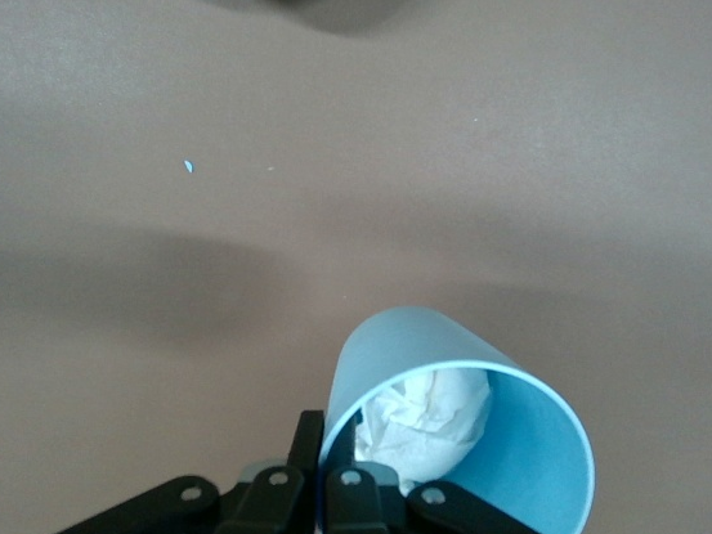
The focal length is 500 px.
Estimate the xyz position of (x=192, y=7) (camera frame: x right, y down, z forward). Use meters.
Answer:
(-0.093, -0.148, 0.282)

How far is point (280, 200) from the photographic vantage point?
0.32m

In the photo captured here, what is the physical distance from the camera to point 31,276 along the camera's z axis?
30.7 centimetres

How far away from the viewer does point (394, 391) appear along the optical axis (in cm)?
18.4

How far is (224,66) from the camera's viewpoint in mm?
292

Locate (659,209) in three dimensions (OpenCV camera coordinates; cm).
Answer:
(21.7, -4.1, 35.4)

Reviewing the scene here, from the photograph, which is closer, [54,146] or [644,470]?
[54,146]

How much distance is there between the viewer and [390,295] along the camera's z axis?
13.49 inches

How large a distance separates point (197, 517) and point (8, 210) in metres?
0.27

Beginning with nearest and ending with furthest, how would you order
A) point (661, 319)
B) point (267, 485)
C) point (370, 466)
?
point (267, 485) < point (370, 466) < point (661, 319)

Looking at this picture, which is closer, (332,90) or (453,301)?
(332,90)

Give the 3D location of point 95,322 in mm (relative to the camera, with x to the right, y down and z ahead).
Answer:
(-168, 36, 320)

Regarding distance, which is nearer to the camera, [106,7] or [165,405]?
[106,7]

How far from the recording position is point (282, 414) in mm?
355

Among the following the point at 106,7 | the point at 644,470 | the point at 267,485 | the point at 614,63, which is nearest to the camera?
the point at 267,485

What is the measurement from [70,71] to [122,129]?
0.04 meters

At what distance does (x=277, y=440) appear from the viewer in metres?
0.36

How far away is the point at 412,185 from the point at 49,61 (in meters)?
0.22

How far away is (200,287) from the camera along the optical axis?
324 mm

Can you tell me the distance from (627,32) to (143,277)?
0.35 m

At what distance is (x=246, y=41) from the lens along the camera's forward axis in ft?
0.95

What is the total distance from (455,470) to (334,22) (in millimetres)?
251
